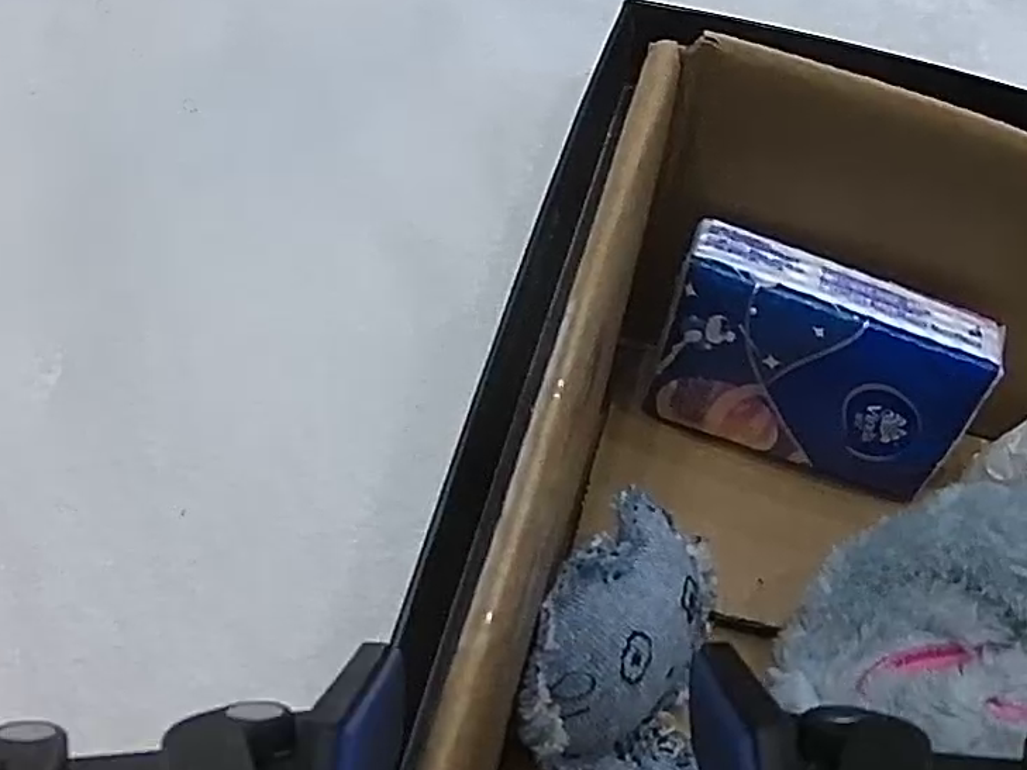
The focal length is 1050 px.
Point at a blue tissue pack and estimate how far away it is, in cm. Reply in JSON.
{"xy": [824, 380], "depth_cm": 21.8}
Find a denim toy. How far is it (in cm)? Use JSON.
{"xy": [613, 648], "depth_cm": 18.2}
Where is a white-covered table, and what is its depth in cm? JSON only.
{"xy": [0, 183], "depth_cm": 31.0}
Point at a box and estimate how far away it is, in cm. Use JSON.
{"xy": [916, 155], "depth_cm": 19.7}
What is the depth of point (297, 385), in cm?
26.9
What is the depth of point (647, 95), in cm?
18.3
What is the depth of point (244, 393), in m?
0.267
